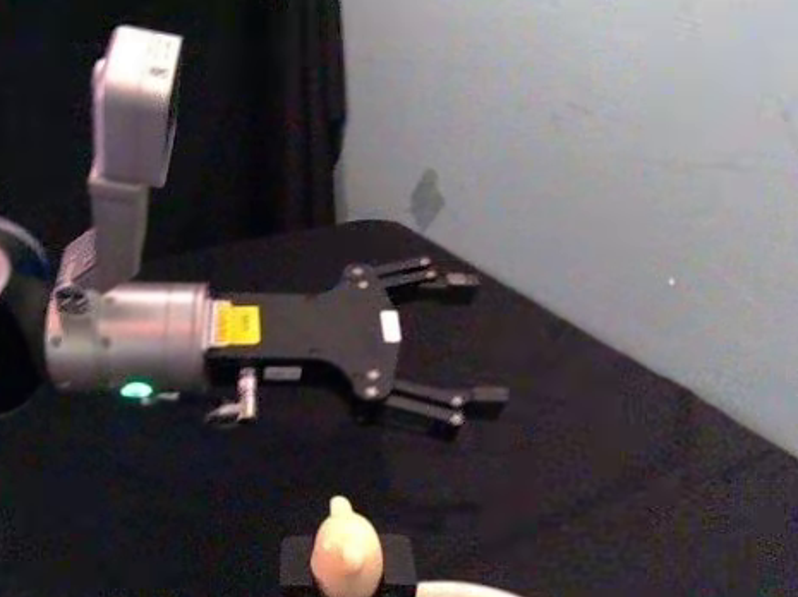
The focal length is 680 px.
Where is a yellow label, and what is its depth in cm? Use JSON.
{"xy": [235, 319], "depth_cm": 34.0}
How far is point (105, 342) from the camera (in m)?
0.316
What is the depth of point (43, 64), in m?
0.790
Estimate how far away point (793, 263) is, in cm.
42.7
